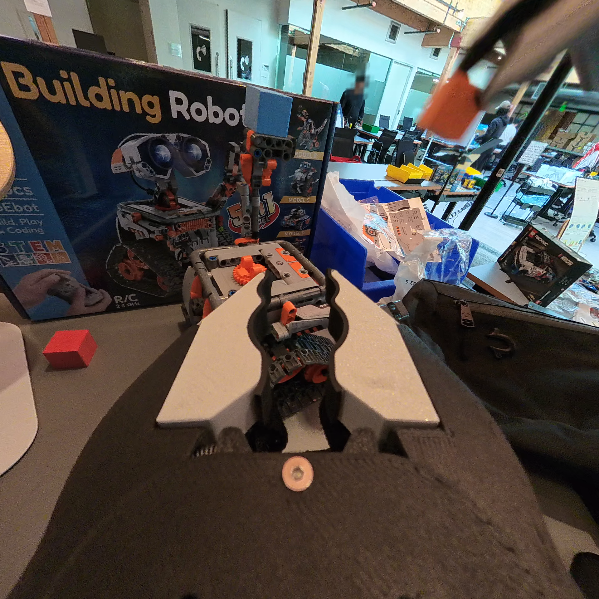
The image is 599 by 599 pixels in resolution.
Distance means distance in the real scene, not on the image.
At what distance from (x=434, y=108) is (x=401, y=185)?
8.270ft

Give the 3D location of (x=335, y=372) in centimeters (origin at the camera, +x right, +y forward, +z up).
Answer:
(1.1, 7.5, -2.2)

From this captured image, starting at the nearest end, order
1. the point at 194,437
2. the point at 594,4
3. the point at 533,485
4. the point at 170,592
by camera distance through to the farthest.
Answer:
1. the point at 170,592
2. the point at 194,437
3. the point at 594,4
4. the point at 533,485

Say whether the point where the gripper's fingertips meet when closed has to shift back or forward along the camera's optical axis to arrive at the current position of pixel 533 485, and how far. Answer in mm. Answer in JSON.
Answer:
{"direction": "forward", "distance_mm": 71}

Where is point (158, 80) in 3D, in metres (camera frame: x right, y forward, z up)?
(-0.108, 0.193, 0.168)

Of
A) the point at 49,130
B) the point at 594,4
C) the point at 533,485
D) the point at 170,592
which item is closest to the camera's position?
the point at 170,592

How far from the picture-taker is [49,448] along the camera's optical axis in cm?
18.6

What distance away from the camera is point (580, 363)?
25.7 centimetres

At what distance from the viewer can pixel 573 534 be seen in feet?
0.655

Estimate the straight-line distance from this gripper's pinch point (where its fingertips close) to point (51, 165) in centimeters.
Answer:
21.8

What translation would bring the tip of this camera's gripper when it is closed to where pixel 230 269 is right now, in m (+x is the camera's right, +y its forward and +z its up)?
(-0.059, 0.061, 0.010)

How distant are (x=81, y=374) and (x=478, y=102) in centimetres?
36.0

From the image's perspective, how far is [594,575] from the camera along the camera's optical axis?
0.565ft

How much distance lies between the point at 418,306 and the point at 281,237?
18.5 centimetres

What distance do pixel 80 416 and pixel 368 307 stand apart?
249mm

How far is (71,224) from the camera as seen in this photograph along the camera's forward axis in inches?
8.81

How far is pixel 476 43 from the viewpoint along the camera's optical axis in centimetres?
14.0

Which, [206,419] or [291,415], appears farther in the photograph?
[291,415]

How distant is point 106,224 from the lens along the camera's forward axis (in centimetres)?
23.5

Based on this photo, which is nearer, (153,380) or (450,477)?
(450,477)

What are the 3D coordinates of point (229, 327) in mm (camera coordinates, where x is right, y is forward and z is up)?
(-26, 92, -10)

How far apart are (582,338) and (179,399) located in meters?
0.392

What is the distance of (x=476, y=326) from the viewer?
28.5cm

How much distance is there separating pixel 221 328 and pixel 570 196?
241.89 inches

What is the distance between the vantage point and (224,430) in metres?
0.060

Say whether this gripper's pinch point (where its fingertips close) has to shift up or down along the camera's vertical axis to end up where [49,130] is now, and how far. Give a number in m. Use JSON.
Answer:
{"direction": "up", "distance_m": 0.109}

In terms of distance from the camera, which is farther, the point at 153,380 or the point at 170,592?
the point at 153,380
